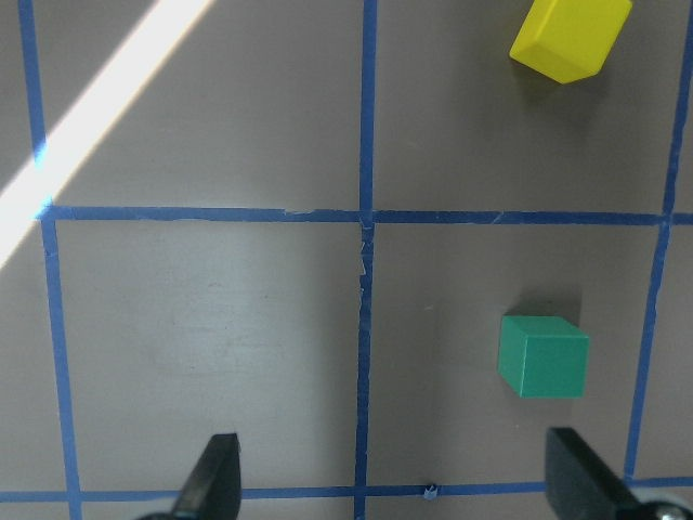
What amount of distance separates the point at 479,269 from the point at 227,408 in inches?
9.29

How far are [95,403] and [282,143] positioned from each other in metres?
0.26

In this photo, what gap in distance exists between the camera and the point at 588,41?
0.33m

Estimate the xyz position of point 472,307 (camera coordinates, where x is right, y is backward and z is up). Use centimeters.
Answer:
(10.1, -41.1, -3.7)

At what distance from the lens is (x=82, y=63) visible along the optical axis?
14.08 inches

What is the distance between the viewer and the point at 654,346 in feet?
1.40

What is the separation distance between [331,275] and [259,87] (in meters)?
0.15

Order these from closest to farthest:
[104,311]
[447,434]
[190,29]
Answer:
[190,29] → [104,311] → [447,434]

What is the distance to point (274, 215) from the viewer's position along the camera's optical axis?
387mm

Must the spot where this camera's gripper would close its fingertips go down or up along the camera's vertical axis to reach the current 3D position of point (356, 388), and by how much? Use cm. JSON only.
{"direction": "down", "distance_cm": 4.8}

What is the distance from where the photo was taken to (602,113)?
385mm

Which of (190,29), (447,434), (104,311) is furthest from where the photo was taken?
(447,434)

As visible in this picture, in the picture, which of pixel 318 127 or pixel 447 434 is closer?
pixel 318 127

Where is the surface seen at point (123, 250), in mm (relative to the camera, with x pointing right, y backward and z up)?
(-173, -386, 9)

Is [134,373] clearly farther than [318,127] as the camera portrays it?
Yes

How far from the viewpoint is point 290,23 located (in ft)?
1.18

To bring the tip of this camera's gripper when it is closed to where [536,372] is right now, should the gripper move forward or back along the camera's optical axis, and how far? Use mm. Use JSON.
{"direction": "forward", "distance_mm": 209}

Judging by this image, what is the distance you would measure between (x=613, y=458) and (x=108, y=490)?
440 mm

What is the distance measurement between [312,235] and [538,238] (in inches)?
7.11

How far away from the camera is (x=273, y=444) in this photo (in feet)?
1.40

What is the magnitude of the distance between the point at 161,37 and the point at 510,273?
317 millimetres

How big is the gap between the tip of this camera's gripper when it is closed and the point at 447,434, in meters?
0.30

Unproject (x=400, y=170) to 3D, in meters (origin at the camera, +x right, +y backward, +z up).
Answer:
(0.039, -0.385, 0.070)

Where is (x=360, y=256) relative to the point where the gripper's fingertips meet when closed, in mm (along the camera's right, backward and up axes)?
(-4, -237, 62)

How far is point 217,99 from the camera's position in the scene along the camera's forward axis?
0.37m

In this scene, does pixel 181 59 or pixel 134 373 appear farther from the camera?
pixel 134 373

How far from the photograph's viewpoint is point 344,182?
0.39 m
